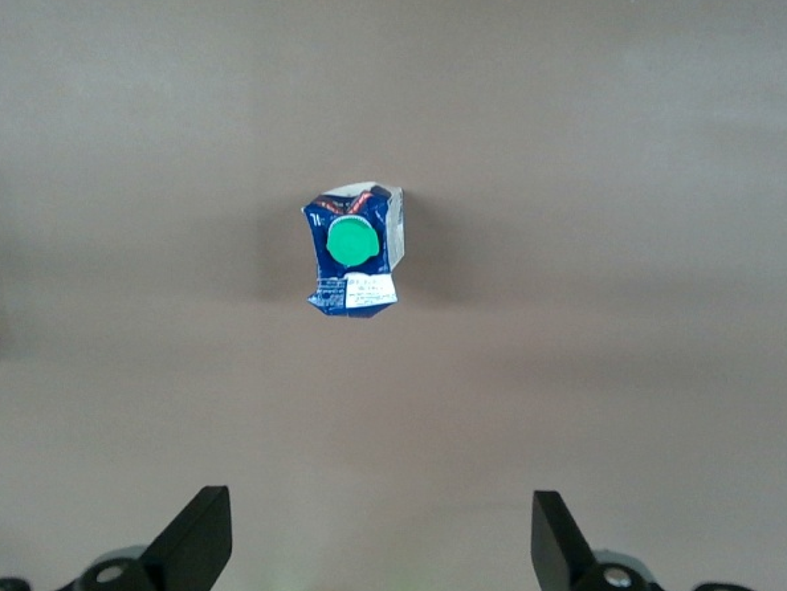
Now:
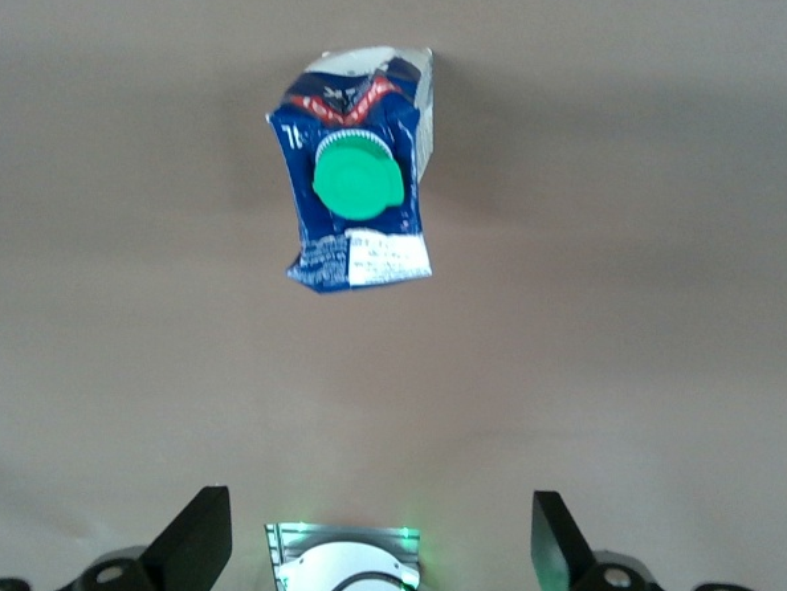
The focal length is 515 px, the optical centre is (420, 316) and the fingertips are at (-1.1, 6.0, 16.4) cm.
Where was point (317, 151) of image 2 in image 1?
[329, 227]
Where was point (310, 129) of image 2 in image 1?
[326, 216]
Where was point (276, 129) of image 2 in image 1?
[306, 215]
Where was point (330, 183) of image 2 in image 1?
[336, 244]
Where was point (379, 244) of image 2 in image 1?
[365, 282]
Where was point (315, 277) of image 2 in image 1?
[325, 303]
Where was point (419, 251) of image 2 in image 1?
[388, 284]
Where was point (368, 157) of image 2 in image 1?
[358, 227]
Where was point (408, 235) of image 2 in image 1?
[382, 274]
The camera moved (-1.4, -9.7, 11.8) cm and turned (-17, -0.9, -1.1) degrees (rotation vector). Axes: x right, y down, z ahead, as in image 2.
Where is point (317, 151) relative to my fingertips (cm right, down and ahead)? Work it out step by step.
Match in image 1: (329, 227)
Lens distortion: small
With the camera's turn undone = (329, 227) rotated by (17, 0.9, 1.1) degrees = (332, 54)
Parallax in y = 54 - 151 = -97 px
Pixels from centre = 54 - 316 = -262 px
Depth = (focal length * move down - pixels from centre * move ahead) / parallax = (515 * (-9.7) - (-262) * 11.8) / (-97) = (-4995.5 - (-3091.6)) / (-97) = -1903.9 / (-97) = 19.6 cm
Right of the camera = (x - centre x) * depth / focal length = (317 - 420) * 19.6 / 515 = -3.9 cm
Down from the camera = (y - centre y) * depth / focal length = (151 - 316) * 19.6 / 515 = -6.3 cm
Offset = (right, down, depth) - fingertips = (-3.9, -6.3, 19.6) - (-1.1, 6.0, 16.4) = (-2.8, -12.3, 3.2) cm
If I closed now, would that point be between the fingertips? no
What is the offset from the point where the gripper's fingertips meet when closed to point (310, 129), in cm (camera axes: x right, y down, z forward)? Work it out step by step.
Match in image 1: (326, 216)
Lens distortion: small
With the camera's turn undone = (326, 216) rotated by (17, 0.9, 1.1) degrees = (328, 41)
Parallax in y = 41 - 129 = -88 px
Pixels from centre = 41 - 316 = -275 px
Depth = (focal length * move down - pixels from centre * move ahead) / parallax = (515 * (-9.7) - (-275) * 11.8) / (-88) = (-4995.5 - (-3245)) / (-88) = -1750.5 / (-88) = 19.9 cm
Right of the camera = (x - centre x) * depth / focal length = (310 - 420) * 19.9 / 515 = -4.3 cm
Down from the camera = (y - centre y) * depth / focal length = (129 - 316) * 19.9 / 515 = -7.2 cm
Offset = (right, down, depth) - fingertips = (-4.3, -7.2, 19.9) - (-1.1, 6.0, 16.4) = (-3.2, -13.2, 3.5) cm
If I closed now, would that point be between the fingertips? no
